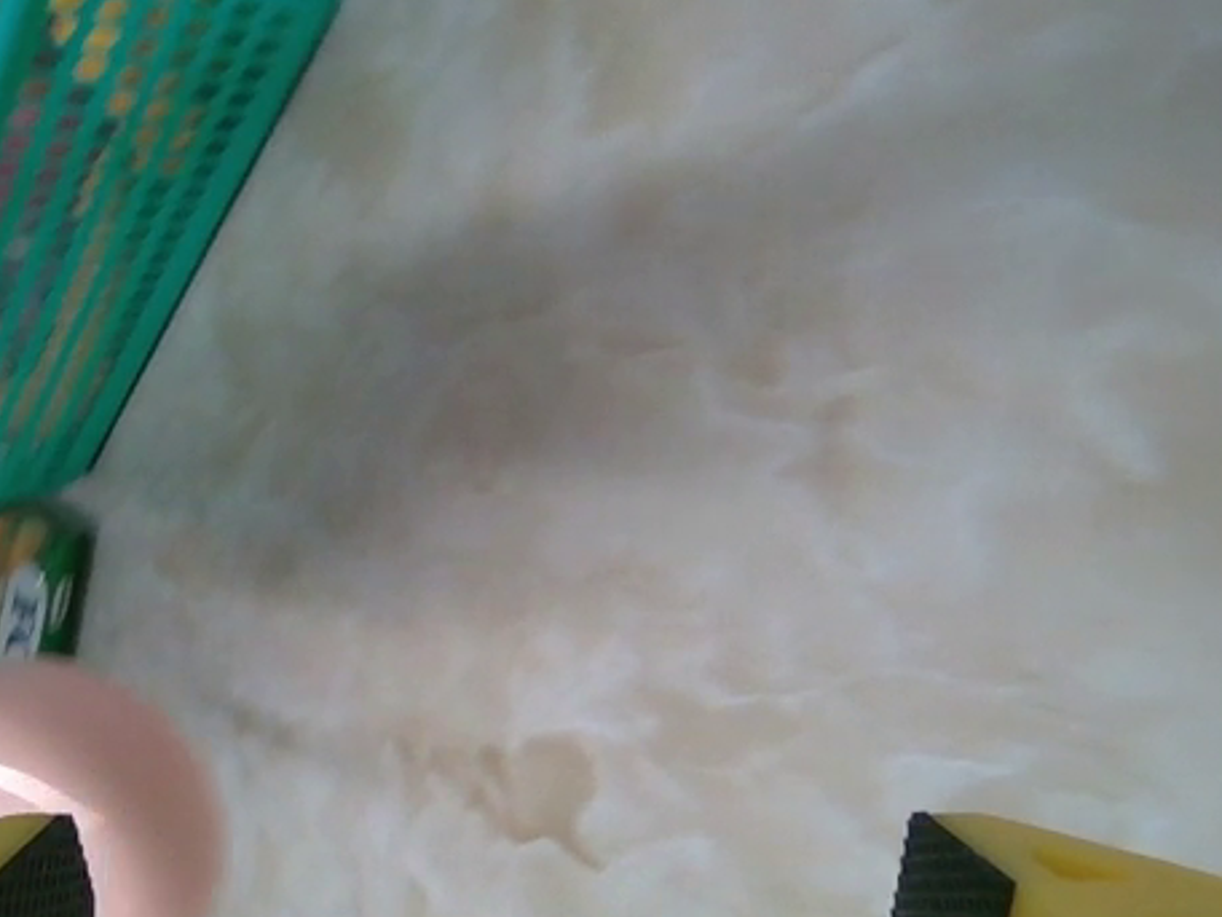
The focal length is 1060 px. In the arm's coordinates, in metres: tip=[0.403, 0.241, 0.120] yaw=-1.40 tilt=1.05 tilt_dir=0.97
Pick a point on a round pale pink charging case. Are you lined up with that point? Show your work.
Round pale pink charging case: at (17, 738)
Spot straight below the gripper: (1045, 787)
Gap right in the picture: about -0.070 m
Gap up in the picture: about 0.009 m
Picture right, in the arm's axes = (cos(yaw), sin(yaw)) = (cos(-1.40), sin(-1.40)) = (0.170, -0.985)
Picture up, in the arm's axes = (-sin(yaw), cos(yaw)) = (0.985, 0.170)
Move = gap right * picture right + gap up * picture up = -0.070 * (0.170, -0.985) + 0.009 * (0.985, 0.170) = (-0.003, 0.070) m
Goal = tip + move = (0.403, 0.241) + (-0.003, 0.070) = (0.400, 0.311) m
Distance to move = sqrt((-0.003)^2 + 0.070^2) = 0.070 m
Lined up (within 0.02 m)? 0.070 >= 0.02, so no
